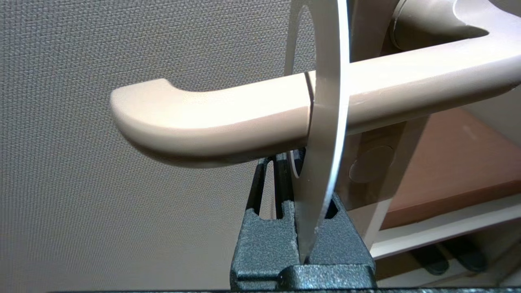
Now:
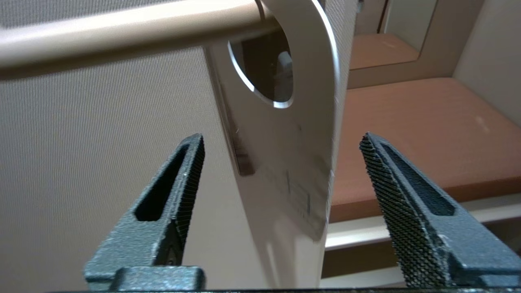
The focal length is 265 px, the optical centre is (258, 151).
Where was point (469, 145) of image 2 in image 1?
[469, 150]
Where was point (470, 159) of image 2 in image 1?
[473, 164]
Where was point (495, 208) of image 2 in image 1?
[498, 210]
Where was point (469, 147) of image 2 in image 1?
[469, 153]
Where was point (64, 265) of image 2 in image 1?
out of view
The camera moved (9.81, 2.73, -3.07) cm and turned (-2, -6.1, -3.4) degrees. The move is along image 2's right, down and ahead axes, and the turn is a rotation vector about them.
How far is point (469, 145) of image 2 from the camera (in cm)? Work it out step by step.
Match in image 1: (469, 150)
Lens distortion: small
With the camera's turn undone = (469, 150) rotated by (2, 6.1, 3.4) degrees = (519, 155)
Parallax in x = 519 - 469 = 50 px
Pixels from centre = 519 - 258 = 261 px
Depth = (focal length · move right - pixels from centre · move ahead) / parallax = (265 · 9.81 - 261 · (-3.07)) / 50 = (2599.65 - (-801.27)) / 50 = 3400.92 / 50 = 68.0 cm
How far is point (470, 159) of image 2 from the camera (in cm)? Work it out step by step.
Match in image 1: (473, 164)
Lens distortion: small
With the camera's turn undone = (473, 164) rotated by (2, 6.1, 3.4) degrees = (523, 170)
Parallax in x = 523 - 470 = 53 px
Pixels from centre = 523 - 258 = 265 px
Depth = (focal length · move right - pixels from centre · move ahead) / parallax = (265 · 9.81 - 265 · (-3.07)) / 53 = (2599.65 - (-813.55)) / 53 = 3413.2 / 53 = 64.4 cm
